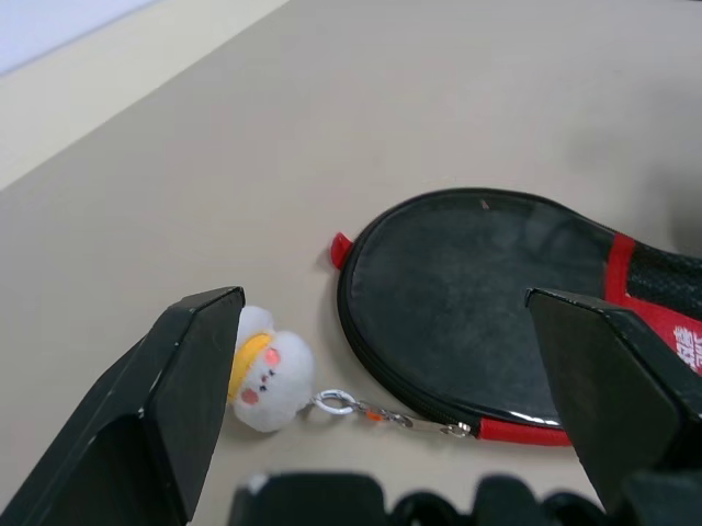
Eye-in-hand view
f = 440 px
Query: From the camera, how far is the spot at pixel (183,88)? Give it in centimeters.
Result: About 42.3 cm
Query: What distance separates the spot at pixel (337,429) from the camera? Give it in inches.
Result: About 8.1 in
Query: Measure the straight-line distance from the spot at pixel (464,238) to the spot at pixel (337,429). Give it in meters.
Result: About 0.140 m
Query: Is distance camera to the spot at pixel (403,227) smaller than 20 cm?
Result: No
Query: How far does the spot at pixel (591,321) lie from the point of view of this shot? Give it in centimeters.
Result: About 7.8 cm
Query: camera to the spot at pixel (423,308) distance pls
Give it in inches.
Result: About 9.5 in
